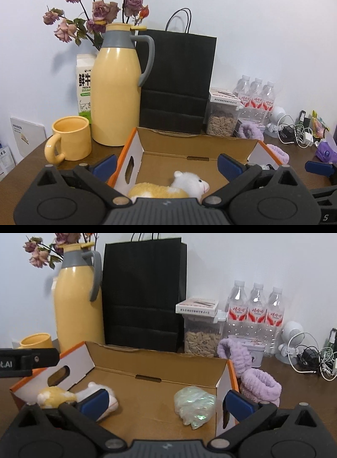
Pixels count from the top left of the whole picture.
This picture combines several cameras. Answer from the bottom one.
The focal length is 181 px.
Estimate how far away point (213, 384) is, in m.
0.365
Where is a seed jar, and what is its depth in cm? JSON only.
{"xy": [201, 333], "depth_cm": 47.8}
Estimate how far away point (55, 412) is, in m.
0.076
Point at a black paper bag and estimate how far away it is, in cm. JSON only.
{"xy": [143, 292], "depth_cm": 49.8}
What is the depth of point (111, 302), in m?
0.541
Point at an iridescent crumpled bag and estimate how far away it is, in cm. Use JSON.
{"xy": [195, 404], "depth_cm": 25.6}
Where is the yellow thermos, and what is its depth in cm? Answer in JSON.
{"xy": [78, 304], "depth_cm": 39.9}
